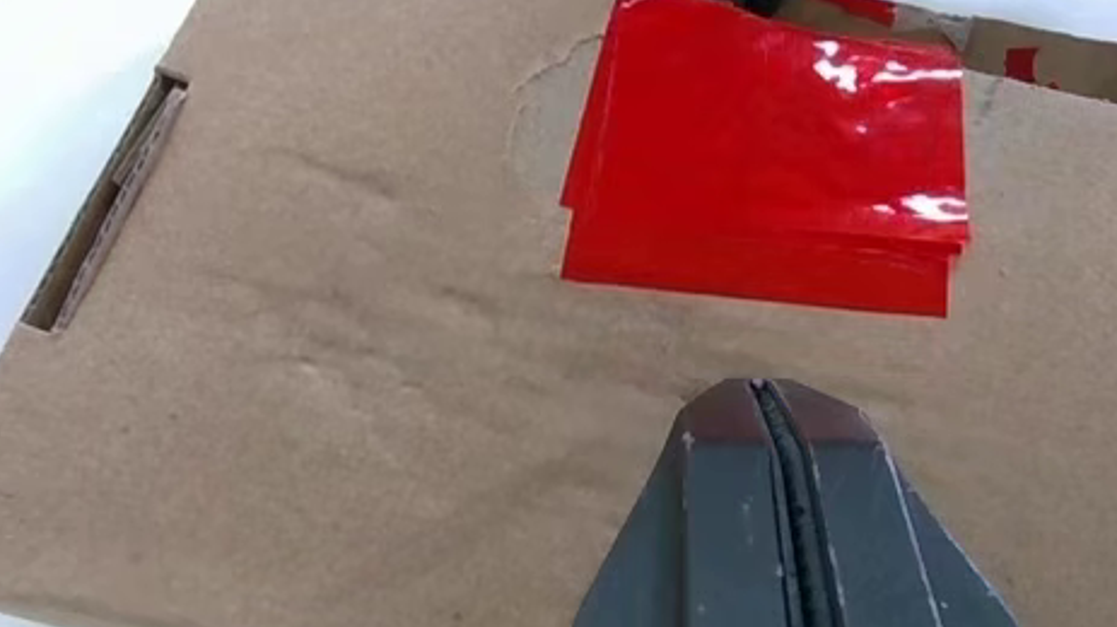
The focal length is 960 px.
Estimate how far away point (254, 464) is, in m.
0.096
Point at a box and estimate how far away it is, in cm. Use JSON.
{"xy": [300, 418], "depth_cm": 9.9}
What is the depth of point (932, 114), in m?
0.124
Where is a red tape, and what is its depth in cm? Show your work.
Position in the image: (756, 160)
Endpoints: (581, 131), (962, 170)
Size in pixels = sqrt((962 - 581)^2 + (170 - 131)^2) = 383 px
Actual size ≈ 4.8 cm
Distance = focal length * actual size / size in pixels = 960 * 4.8 / 383 = 12.0 cm
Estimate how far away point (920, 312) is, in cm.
11.1
